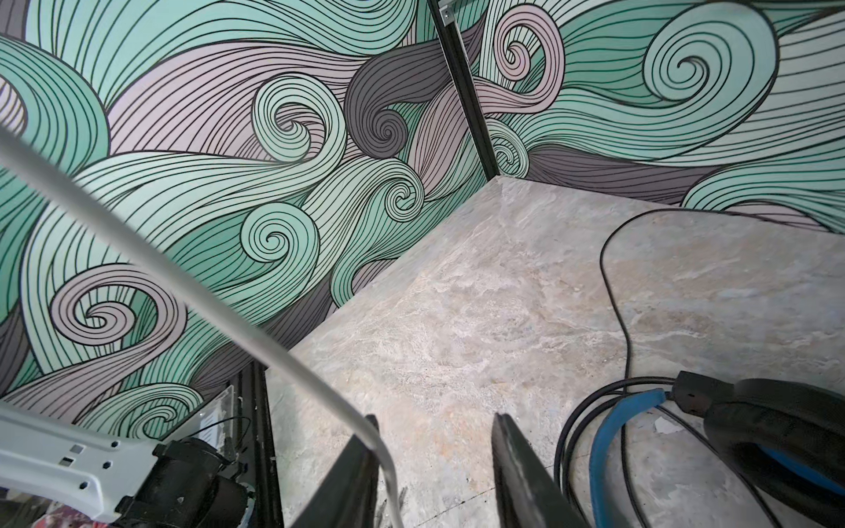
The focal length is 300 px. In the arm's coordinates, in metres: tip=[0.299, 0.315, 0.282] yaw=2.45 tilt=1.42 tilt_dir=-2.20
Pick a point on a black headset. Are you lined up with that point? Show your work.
Black headset: at (777, 421)
Going straight down, the gripper lands: below the picture
Offset right in the picture ≈ 0.175 m
Offset up in the picture ≈ 0.052 m
Picture right, in the arm's axes = (cos(yaw), sin(yaw)) = (cos(2.45), sin(2.45)) = (-0.770, 0.638)
Picture up, in the arm's axes = (-sin(yaw), cos(yaw)) = (-0.638, -0.770)
Move = offset right × picture right + offset up × picture up = 0.175 × (-0.770, 0.638) + 0.052 × (-0.638, -0.770) = (-0.168, 0.072) m
Goal = tip + move = (0.299, 0.315) + (-0.168, 0.072) = (0.131, 0.387) m
Length of the move = √((-0.168)² + 0.072²) = 0.183 m
Lined up (within 0.02 m)? 0.183 ≥ 0.02, so no
